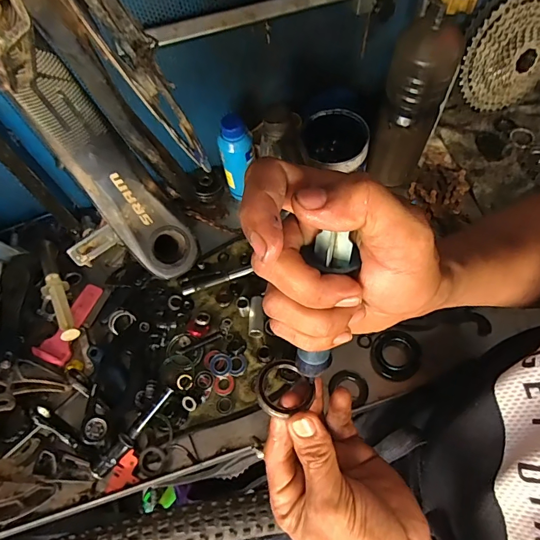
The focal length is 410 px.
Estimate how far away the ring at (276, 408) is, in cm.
26.9
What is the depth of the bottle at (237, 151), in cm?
59.5
